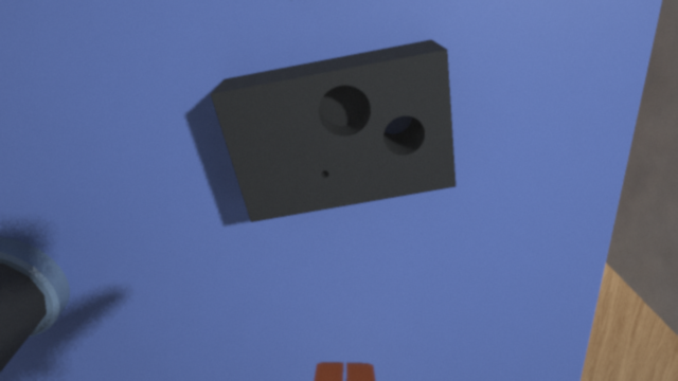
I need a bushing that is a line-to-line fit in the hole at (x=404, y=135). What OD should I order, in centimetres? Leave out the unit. 2.6
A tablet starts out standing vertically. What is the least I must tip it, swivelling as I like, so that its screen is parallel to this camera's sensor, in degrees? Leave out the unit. 63
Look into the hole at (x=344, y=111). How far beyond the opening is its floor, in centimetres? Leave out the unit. 2.0
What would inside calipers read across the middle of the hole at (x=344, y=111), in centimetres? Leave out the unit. 3.2
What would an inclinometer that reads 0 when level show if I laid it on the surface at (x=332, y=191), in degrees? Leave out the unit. 0
